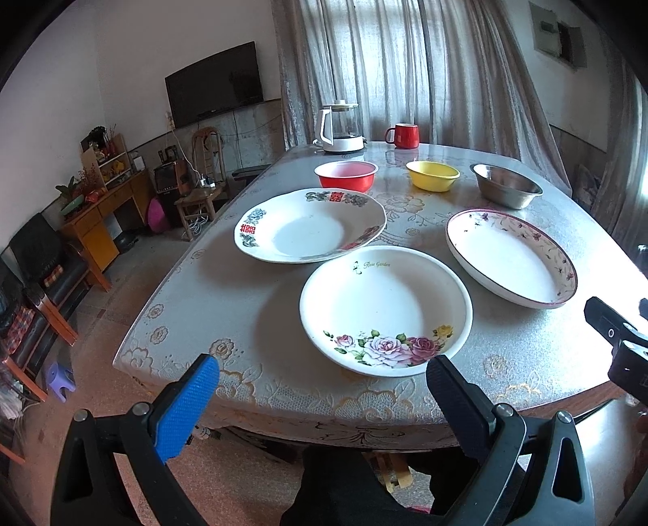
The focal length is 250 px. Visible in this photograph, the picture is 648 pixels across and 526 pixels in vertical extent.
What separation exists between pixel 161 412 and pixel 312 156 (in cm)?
81.4

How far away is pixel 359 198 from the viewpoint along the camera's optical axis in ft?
1.173

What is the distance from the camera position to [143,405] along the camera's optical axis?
0.200 feet

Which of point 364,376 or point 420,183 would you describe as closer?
point 364,376

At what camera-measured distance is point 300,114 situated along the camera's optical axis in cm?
169.3

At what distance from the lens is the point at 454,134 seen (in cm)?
152.1

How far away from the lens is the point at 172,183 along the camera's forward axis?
2.101 metres

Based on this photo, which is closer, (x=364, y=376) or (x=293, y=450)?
(x=364, y=376)

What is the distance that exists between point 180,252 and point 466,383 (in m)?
2.349

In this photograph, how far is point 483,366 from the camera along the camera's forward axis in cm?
17.5

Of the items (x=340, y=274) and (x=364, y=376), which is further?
(x=340, y=274)

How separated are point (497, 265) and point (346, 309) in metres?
0.209

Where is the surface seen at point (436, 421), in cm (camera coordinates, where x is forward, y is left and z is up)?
(15.2, -8.6, -10.5)

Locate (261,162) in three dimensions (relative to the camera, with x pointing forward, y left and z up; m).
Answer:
(2.084, 0.565, 1.122)

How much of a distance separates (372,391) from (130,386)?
1441 millimetres

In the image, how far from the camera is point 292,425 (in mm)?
192

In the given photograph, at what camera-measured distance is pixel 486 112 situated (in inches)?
48.42

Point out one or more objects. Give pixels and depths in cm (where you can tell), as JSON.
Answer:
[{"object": "steel bowl", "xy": [505, 185]}, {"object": "red mug", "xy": [403, 136], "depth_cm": 71.8}, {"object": "purple-rimmed floral plate", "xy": [510, 257], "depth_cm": 26.9}, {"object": "yellow bowl", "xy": [432, 175]}, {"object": "rose-printed plate", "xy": [385, 310], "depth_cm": 22.9}, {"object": "white kettle", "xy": [339, 128]}]
